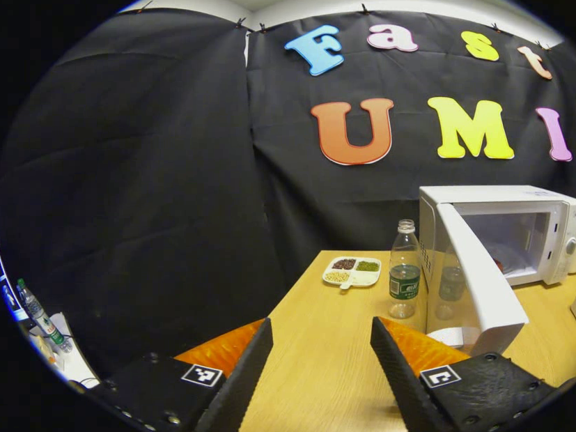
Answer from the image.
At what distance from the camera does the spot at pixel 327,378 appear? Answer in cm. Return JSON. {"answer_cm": 24.1}
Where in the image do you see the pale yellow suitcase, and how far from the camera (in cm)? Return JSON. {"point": null, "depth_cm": null}
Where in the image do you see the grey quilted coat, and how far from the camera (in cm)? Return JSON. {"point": null, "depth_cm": null}
